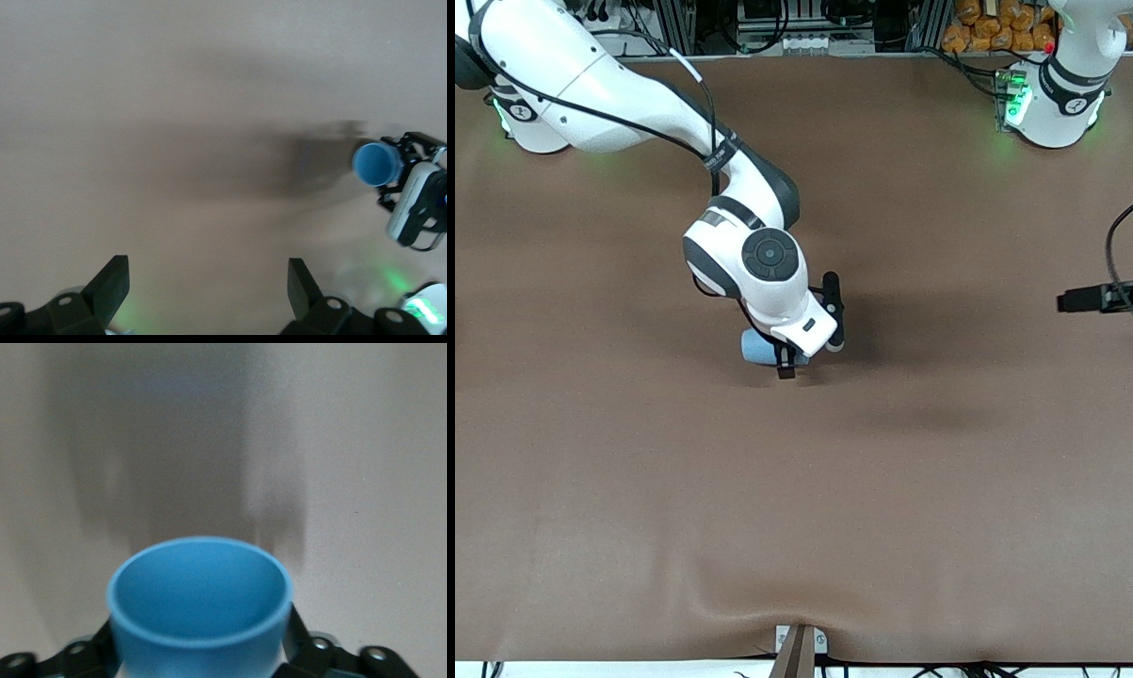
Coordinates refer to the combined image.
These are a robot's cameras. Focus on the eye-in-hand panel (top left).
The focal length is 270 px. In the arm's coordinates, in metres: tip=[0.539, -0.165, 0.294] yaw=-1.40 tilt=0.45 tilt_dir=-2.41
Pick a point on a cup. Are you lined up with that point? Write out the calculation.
Cup: at (376, 164)
Spot straight below the gripper: (170, 127)
Error right in the image: about 0.361 m
Error up in the image: about -0.087 m
Image right, in the arm's axes = (cos(yaw), sin(yaw)) = (cos(-1.40), sin(-1.40)) = (0.170, -0.985)
Image up, in the arm's axes = (-sin(yaw), cos(yaw)) = (0.985, 0.170)
Move = error right * image right + error up * image up = 0.361 * (0.170, -0.985) + (-0.087) * (0.985, 0.170) = (-0.024, -0.370) m
Target = tip + move = (0.539, -0.165) + (-0.024, -0.370) = (0.515, -0.535) m
Length of the move = sqrt((-0.024)^2 + (-0.370)^2) = 0.371 m
Lined up (within 0.02 m)? 0.371 >= 0.02, so no
